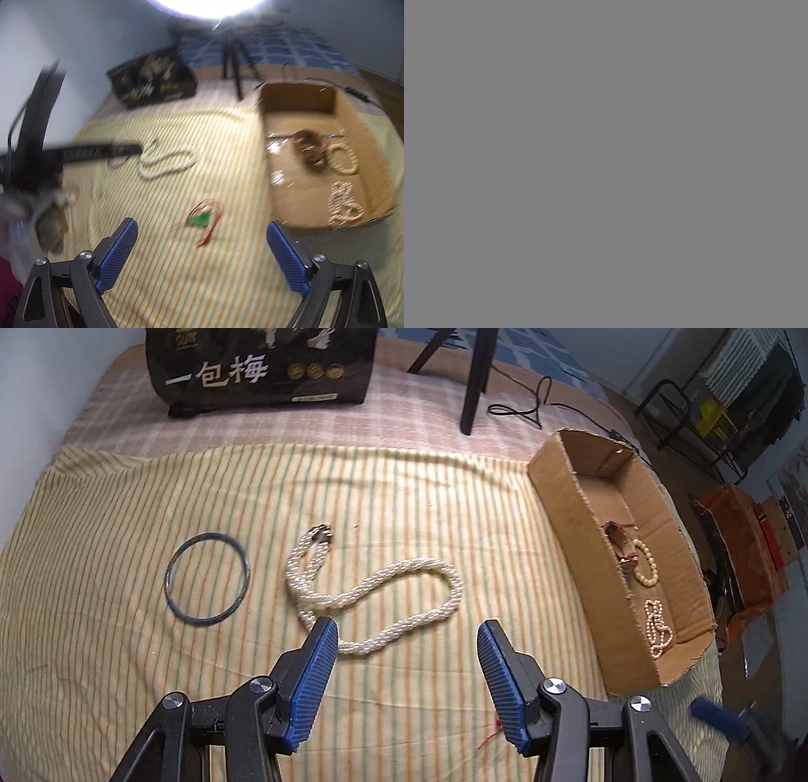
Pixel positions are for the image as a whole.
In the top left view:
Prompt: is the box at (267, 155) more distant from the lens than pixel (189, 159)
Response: no

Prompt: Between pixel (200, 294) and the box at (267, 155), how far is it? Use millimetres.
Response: Around 221 millimetres.

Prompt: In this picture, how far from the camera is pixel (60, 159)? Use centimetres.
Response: It's about 10.6 centimetres away.

